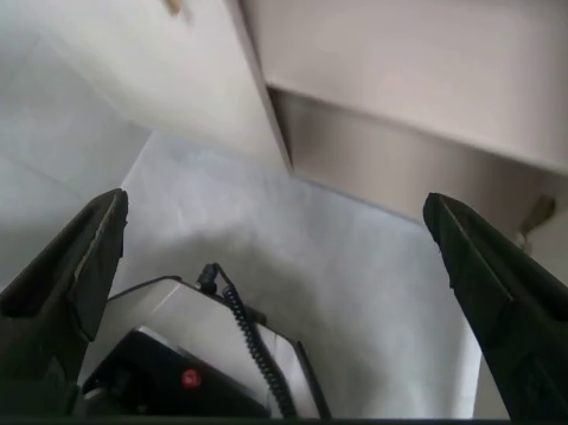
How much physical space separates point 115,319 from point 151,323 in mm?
66

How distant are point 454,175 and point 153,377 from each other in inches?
24.18

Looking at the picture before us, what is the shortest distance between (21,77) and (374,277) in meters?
0.771

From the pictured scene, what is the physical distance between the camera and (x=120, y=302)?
2.228 feet

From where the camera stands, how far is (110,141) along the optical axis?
87.1 cm

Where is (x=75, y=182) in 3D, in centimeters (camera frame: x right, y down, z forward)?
(-46.3, -6.6, 82.2)

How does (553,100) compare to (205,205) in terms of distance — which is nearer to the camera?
(553,100)

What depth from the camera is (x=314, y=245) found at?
0.865 m

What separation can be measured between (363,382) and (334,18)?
0.664m

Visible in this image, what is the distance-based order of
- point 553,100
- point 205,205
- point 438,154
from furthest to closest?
point 205,205
point 438,154
point 553,100

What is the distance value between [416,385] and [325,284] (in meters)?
0.256

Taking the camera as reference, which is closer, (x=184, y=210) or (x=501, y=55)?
(x=501, y=55)

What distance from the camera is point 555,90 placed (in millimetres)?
422

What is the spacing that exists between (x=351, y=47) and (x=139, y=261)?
0.702 metres

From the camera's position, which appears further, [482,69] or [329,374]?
[329,374]

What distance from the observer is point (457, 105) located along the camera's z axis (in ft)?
1.414

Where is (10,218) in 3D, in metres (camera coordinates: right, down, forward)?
(-0.538, 0.012, 0.715)

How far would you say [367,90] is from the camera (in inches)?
17.89

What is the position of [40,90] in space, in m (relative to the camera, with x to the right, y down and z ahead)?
(-0.450, -0.227, 0.678)

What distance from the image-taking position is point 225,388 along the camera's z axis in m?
0.674

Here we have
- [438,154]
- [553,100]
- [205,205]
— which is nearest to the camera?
[553,100]

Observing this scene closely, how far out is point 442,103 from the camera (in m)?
0.435

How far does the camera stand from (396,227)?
33.38 inches
